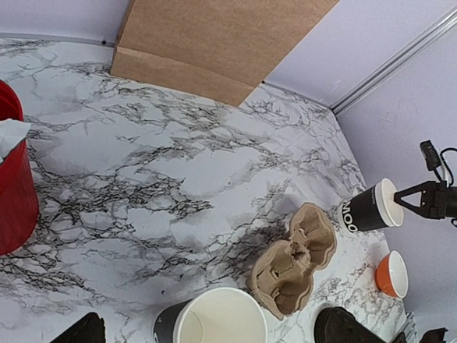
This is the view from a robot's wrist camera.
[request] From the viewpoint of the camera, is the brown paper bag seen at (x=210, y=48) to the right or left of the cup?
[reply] left
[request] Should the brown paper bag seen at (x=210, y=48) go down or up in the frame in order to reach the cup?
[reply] down
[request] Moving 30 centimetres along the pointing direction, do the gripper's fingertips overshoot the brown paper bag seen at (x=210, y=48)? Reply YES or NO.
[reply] NO
